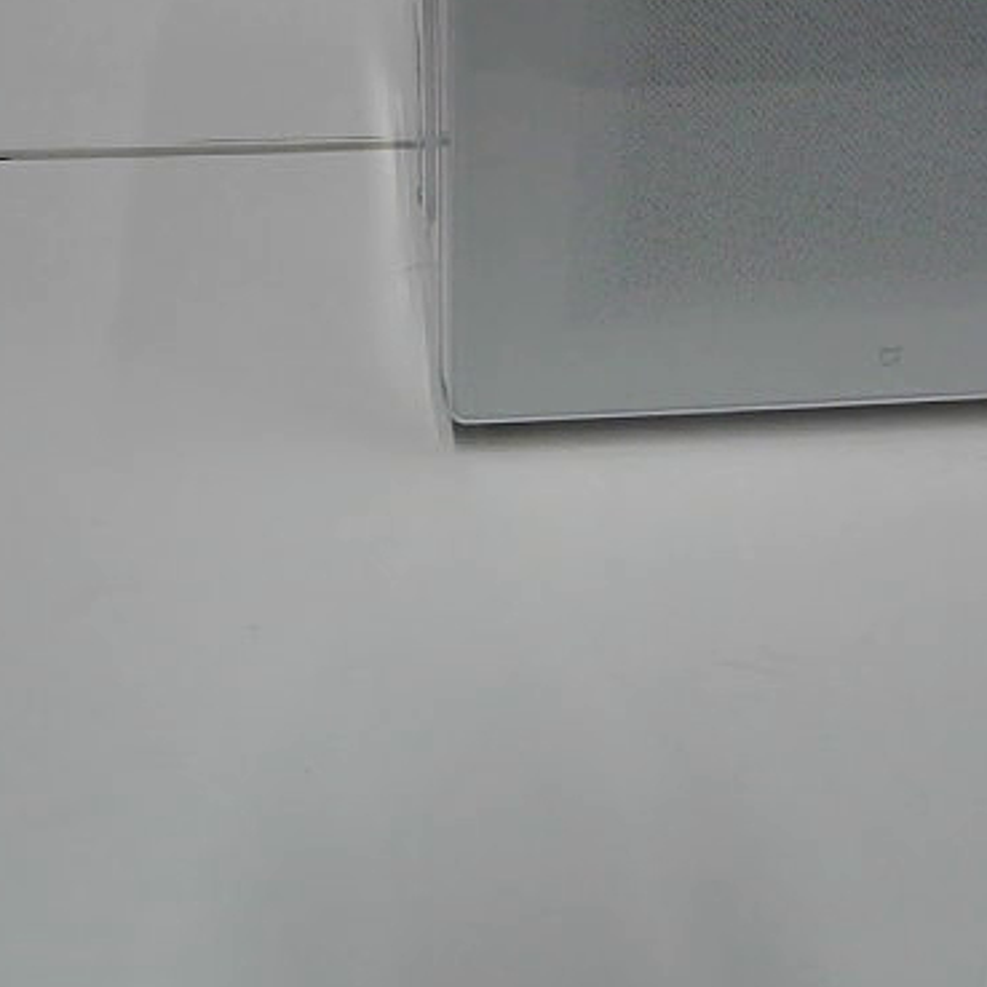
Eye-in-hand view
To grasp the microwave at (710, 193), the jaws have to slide right.
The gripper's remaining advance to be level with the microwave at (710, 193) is 36.2 centimeters.
